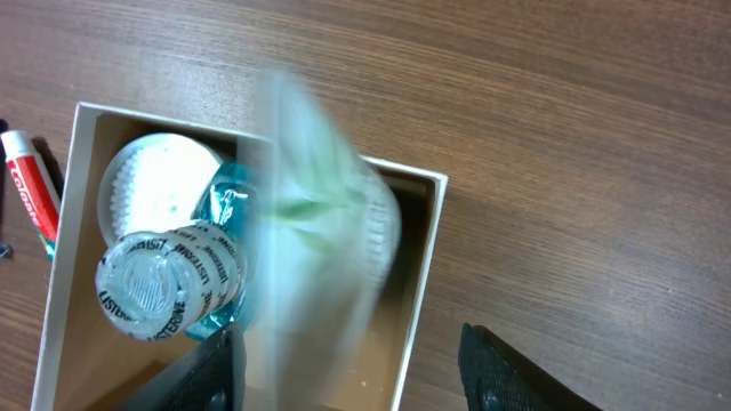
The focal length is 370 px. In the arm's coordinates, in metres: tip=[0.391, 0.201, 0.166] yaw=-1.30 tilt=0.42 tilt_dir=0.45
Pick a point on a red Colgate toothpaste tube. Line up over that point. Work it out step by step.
Red Colgate toothpaste tube: at (29, 172)
Going straight down, the gripper lands at: (381, 248)
Gap right in the picture ~ -0.268 m
Gap up in the picture ~ 0.053 m
Picture right, in the arm's axes = (cos(yaw), sin(yaw)) = (cos(-1.30), sin(-1.30)) = (0.267, -0.964)
Picture up, in the arm's axes = (-sin(yaw), cos(yaw)) = (0.964, 0.267)
Move = gap right * picture right + gap up * picture up = -0.268 * (0.267, -0.964) + 0.053 * (0.964, 0.267) = (-0.020, 0.273) m
Goal = tip + move = (0.391, 0.201) + (-0.020, 0.273) = (0.371, 0.474) m
Length of the move = sqrt((-0.020)**2 + 0.273**2) = 0.274 m
Lined up to begin with (within 0.02 m)? 0.274 >= 0.02, so no
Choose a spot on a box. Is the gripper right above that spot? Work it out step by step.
Box: at (95, 363)
Going straight down, the gripper lands at: (381, 248)
Gap right in the picture ~ -0.174 m
Gap up in the picture ~ -0.067 m
Picture right, in the arm's axes = (cos(yaw), sin(yaw)) = (cos(-1.30), sin(-1.30)) = (0.267, -0.964)
Picture up, in the arm's axes = (-sin(yaw), cos(yaw)) = (0.964, 0.267)
Move = gap right * picture right + gap up * picture up = -0.174 * (0.267, -0.964) + (-0.067) * (0.964, 0.267) = (-0.111, 0.150) m
Goal = tip + move = (0.391, 0.201) + (-0.111, 0.150) = (0.280, 0.351) m
Length of the move = sqrt((-0.111)**2 + 0.150**2) = 0.187 m
Lined up (within 0.02 m)? 0.187 >= 0.02, so no
